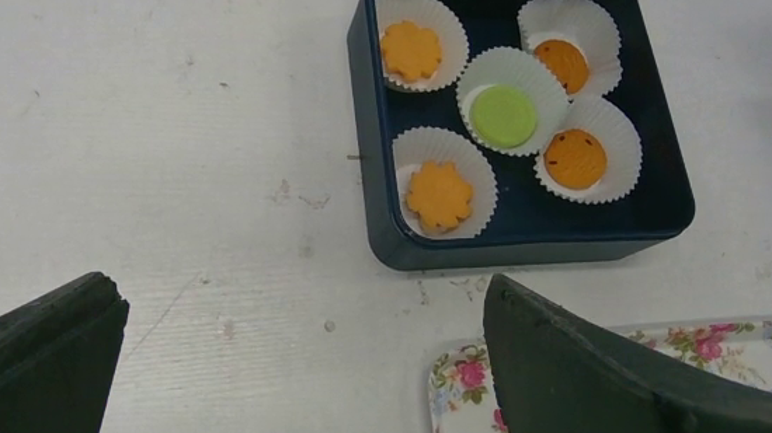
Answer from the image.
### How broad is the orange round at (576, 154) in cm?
I'd estimate 4cm.

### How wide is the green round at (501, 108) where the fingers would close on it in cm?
Around 4cm, I'd say.

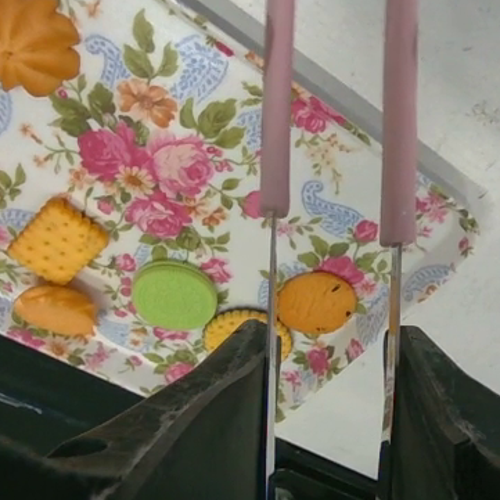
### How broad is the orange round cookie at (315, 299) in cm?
I'd estimate 4cm.

